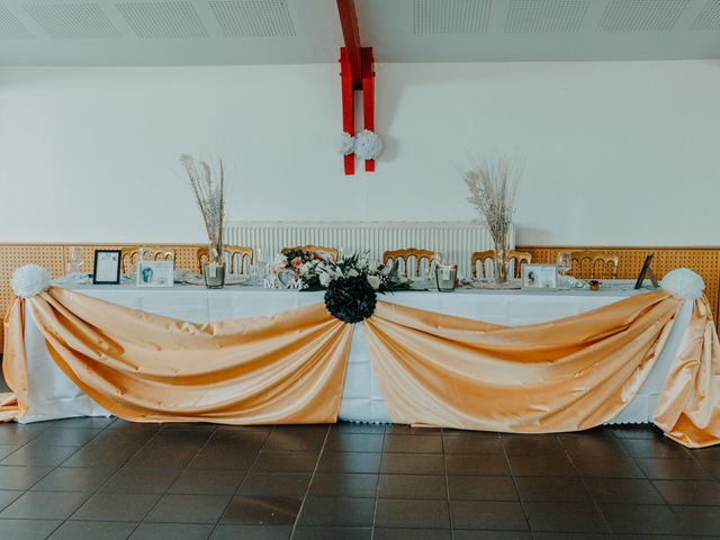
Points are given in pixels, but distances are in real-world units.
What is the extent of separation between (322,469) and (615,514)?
134 centimetres

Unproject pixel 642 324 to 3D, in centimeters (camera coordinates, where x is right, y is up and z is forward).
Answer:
(157, -30, 358)

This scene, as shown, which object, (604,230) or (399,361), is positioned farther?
(604,230)

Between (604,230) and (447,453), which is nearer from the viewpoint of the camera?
(447,453)

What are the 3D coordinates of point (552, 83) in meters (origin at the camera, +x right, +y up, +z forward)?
(1.82, 1.76, 6.07)

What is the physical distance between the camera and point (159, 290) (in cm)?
387

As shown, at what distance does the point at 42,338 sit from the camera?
153 inches

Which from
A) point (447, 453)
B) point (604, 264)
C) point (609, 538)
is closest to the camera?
point (609, 538)

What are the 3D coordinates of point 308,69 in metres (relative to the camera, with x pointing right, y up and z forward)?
(-0.49, 1.94, 6.23)

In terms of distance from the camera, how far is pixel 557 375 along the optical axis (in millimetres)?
3611

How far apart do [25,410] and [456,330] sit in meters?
2.58

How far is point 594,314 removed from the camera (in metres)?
3.59

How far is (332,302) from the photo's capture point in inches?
145

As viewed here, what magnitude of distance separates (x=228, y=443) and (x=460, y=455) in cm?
125

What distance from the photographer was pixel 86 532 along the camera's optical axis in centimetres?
257

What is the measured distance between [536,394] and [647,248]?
122 inches

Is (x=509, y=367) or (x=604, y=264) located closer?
(x=509, y=367)

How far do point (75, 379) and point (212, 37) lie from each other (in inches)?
129

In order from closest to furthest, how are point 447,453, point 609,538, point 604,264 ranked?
1. point 609,538
2. point 447,453
3. point 604,264

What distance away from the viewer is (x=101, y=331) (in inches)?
151

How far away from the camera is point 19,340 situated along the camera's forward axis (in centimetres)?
380

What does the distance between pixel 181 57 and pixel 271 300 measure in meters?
3.36

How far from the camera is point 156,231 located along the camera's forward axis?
21.0 feet
